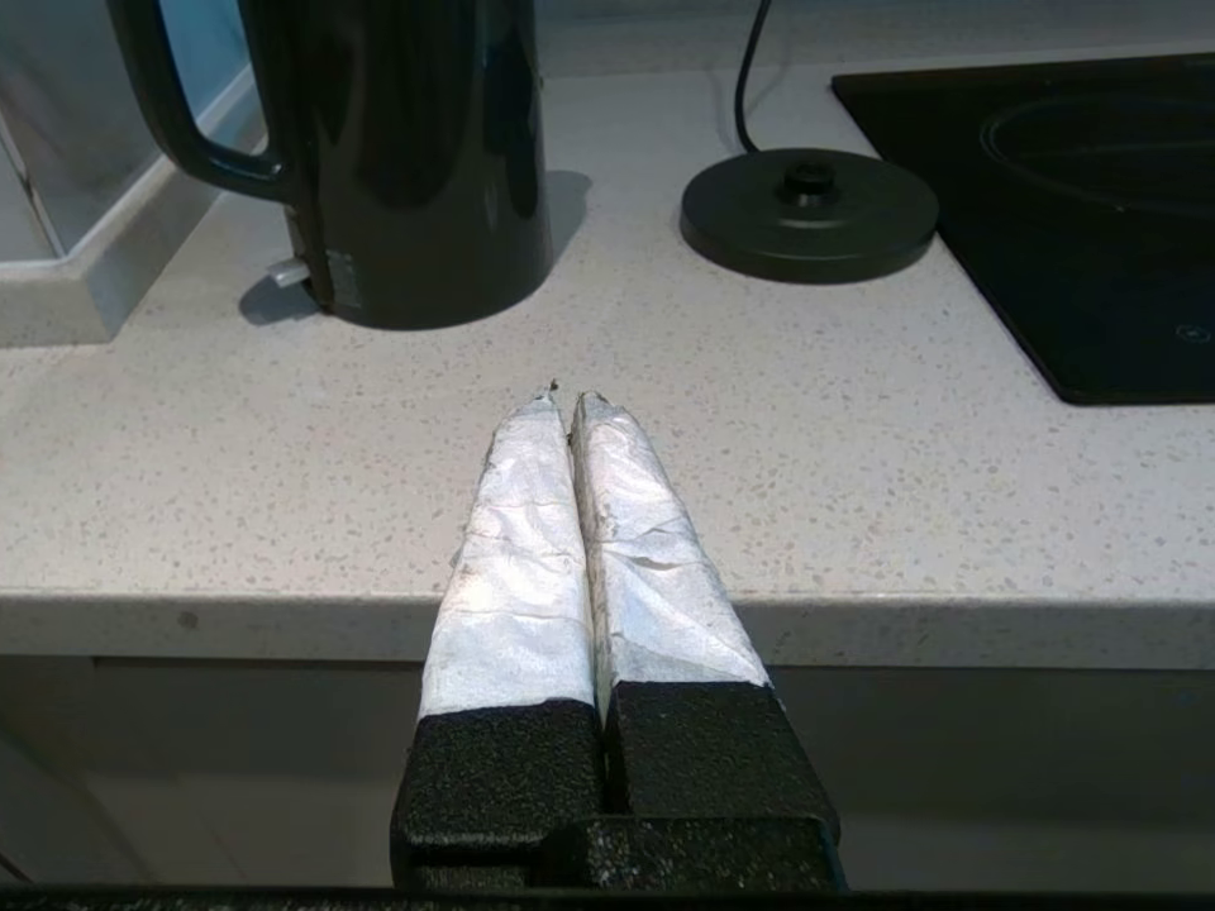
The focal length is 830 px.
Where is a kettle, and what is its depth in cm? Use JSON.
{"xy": [399, 166], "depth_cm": 35.3}
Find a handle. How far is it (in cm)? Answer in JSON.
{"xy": [242, 172], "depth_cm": 34.5}
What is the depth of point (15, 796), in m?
0.401
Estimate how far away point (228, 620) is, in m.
0.312
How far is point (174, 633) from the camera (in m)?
0.319
